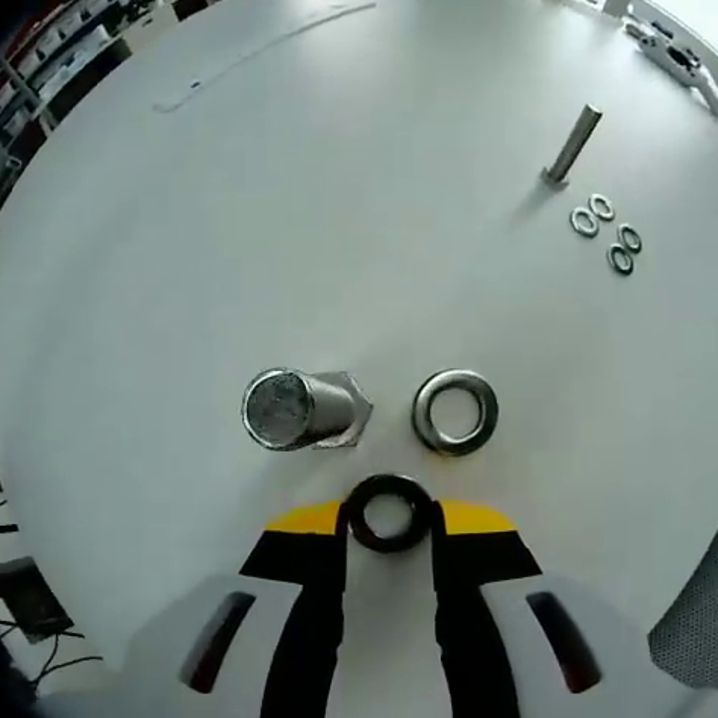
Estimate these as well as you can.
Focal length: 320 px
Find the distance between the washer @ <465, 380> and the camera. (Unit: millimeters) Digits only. 129
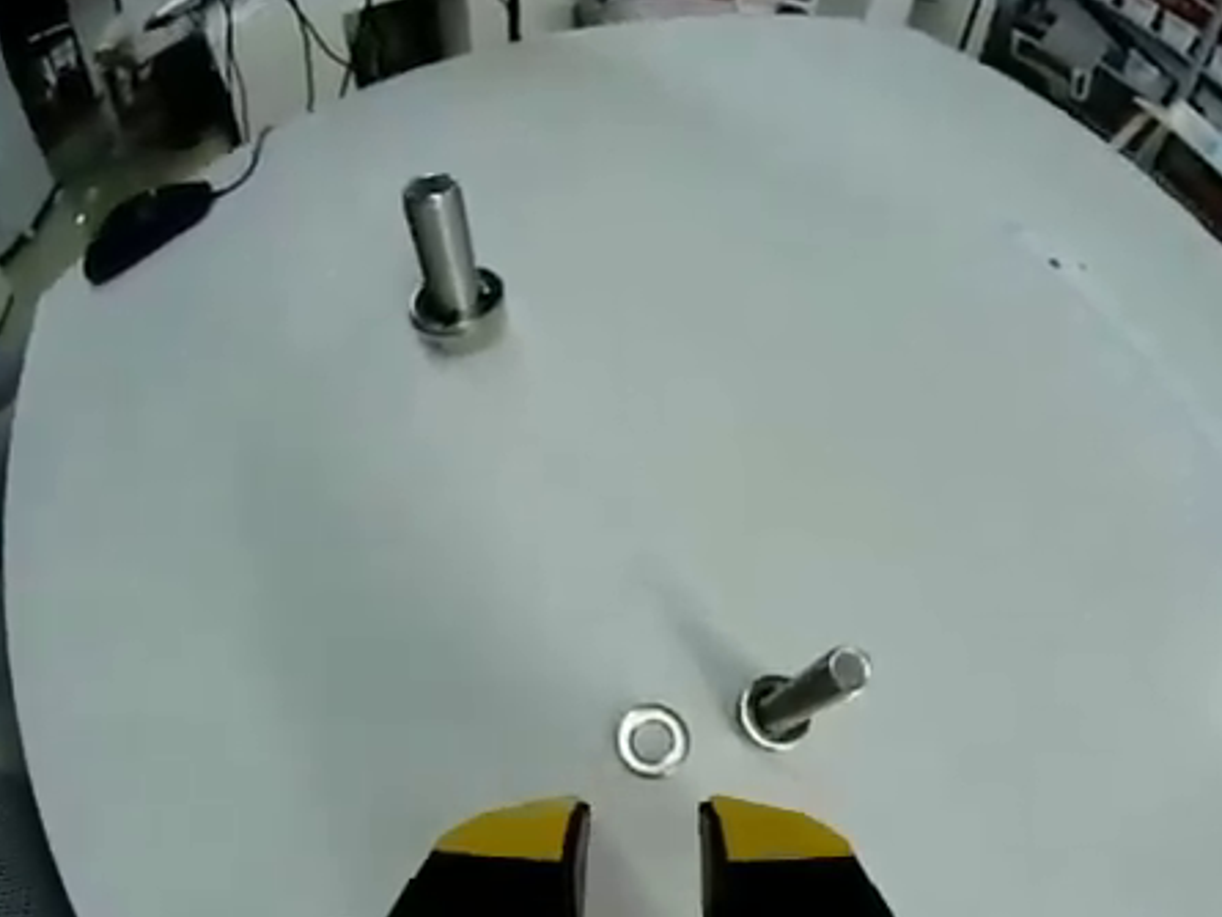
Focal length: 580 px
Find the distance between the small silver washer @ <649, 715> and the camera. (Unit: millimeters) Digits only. 150
